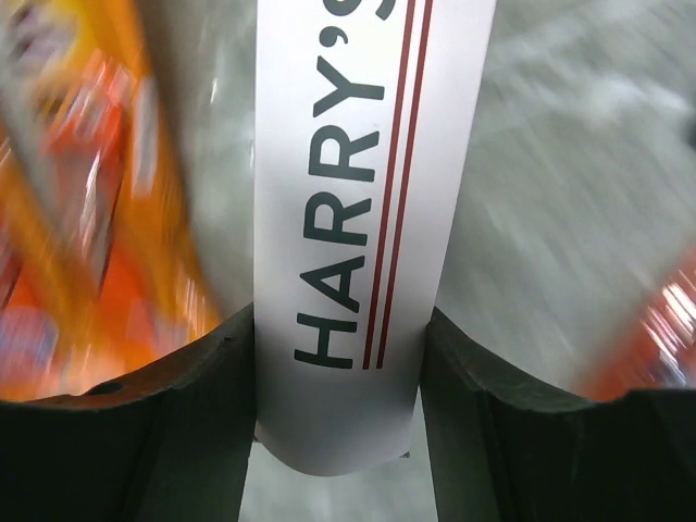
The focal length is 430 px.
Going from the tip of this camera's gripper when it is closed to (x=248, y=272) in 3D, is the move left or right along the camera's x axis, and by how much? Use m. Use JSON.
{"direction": "left", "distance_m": 0.042}

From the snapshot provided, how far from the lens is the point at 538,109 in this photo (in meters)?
0.16

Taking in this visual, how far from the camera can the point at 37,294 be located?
0.582 ft

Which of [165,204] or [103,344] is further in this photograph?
[103,344]

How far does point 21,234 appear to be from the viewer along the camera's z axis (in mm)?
171

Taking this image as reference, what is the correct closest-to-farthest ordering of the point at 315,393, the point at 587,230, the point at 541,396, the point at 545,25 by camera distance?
the point at 541,396 → the point at 315,393 → the point at 545,25 → the point at 587,230

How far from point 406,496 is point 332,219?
7.29 inches

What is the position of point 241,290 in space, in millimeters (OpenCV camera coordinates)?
(-51, 14, 192)

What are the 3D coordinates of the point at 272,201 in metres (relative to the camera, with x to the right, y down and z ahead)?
(-0.022, -0.015, 0.110)

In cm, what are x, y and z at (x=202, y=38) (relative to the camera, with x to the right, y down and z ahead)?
(-5.7, -8.2, 15.8)

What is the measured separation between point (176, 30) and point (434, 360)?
0.15 metres

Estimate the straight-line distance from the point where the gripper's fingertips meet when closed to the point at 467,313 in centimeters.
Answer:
6.8

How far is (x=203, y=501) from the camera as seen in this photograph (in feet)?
0.28

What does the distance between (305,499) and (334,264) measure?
0.18 meters

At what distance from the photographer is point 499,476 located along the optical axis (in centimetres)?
6.2

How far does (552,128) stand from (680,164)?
0.172 ft

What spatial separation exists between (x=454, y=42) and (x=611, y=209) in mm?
113

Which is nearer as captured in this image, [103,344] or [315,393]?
[315,393]

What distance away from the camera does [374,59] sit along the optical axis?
9.8cm

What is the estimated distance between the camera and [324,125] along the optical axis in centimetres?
10.3

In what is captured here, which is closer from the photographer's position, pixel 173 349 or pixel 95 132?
pixel 95 132

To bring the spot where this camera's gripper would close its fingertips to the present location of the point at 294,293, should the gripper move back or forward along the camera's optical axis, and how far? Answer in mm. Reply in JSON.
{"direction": "back", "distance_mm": 34}

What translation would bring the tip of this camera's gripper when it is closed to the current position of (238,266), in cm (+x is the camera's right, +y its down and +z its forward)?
(-4.6, -1.5, 3.9)

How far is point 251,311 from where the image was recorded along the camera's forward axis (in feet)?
0.43

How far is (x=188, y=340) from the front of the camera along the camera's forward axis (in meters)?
0.16

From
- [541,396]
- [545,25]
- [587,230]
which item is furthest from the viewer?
[587,230]

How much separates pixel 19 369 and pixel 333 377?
15.7 cm
